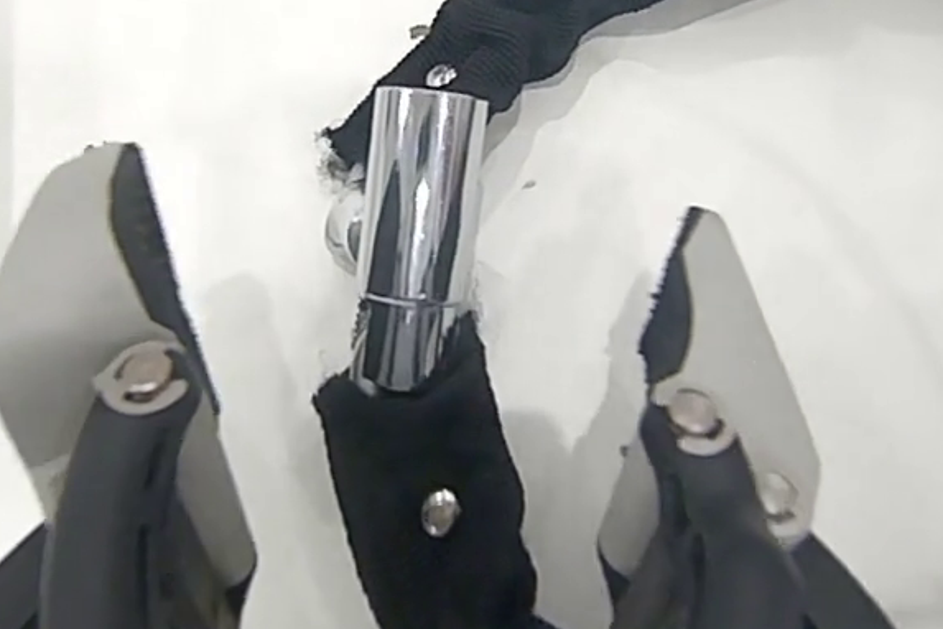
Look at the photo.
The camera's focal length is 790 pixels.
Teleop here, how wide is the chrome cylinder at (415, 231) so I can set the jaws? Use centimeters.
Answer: 1.7 centimeters
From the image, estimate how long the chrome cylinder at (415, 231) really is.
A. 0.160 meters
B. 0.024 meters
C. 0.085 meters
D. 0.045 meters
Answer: D.
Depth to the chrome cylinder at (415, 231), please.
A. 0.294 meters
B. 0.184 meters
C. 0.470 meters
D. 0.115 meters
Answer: D.
